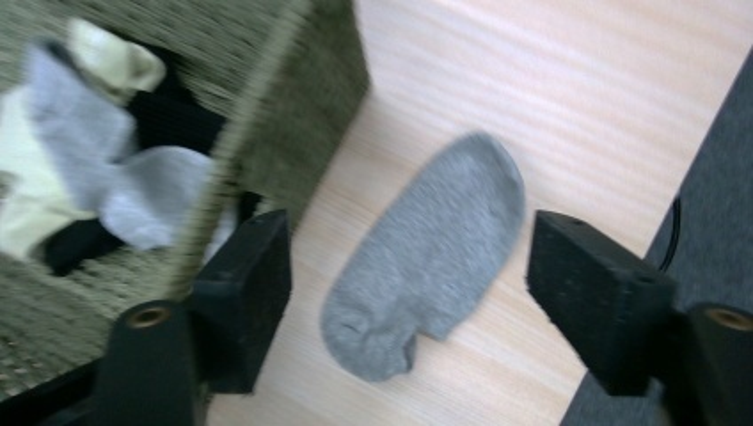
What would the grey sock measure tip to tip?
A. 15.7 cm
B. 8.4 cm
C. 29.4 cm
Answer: A
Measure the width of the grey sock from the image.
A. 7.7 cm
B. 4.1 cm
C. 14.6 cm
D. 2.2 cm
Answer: A
